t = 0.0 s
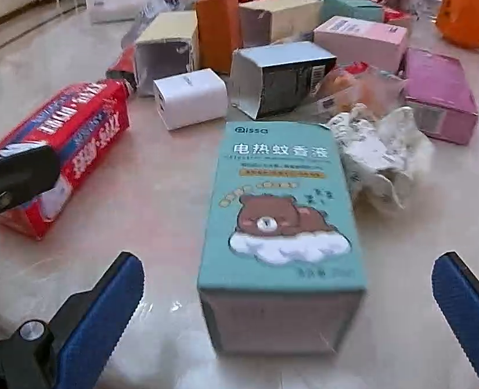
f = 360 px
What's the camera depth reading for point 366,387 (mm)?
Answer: 111 mm.
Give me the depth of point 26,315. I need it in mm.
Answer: 133 mm.
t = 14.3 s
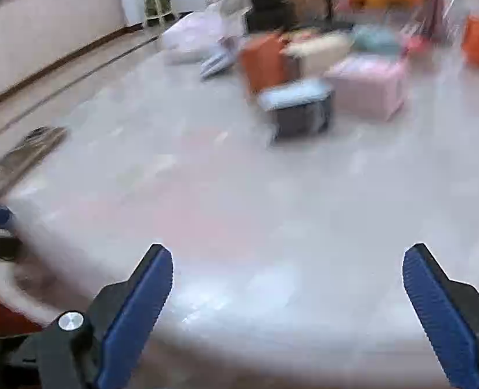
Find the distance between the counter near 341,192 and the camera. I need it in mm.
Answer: 269 mm.
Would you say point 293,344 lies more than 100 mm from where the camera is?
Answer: Yes.
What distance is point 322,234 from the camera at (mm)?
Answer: 240 mm.
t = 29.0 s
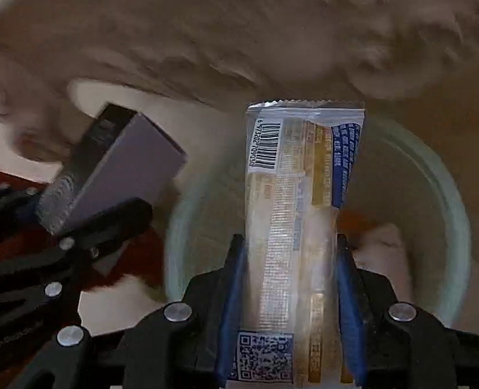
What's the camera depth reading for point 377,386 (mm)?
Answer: 65 mm.
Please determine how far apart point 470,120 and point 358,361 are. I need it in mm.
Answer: 514 mm.
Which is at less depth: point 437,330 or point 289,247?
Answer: Point 437,330.
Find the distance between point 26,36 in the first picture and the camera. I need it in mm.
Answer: 2194 mm.
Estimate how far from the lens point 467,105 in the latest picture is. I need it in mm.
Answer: 453 mm.
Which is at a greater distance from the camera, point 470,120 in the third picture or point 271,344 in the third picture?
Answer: Point 470,120 in the third picture.
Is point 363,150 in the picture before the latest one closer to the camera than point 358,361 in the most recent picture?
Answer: No.
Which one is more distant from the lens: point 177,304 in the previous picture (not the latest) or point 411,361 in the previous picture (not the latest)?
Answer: Point 177,304 in the previous picture (not the latest).
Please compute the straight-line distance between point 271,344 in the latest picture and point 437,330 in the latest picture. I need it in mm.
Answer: 49 mm.
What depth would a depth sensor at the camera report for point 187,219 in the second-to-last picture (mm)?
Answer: 277 mm.
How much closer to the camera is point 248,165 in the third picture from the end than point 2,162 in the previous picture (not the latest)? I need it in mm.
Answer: 268 mm.
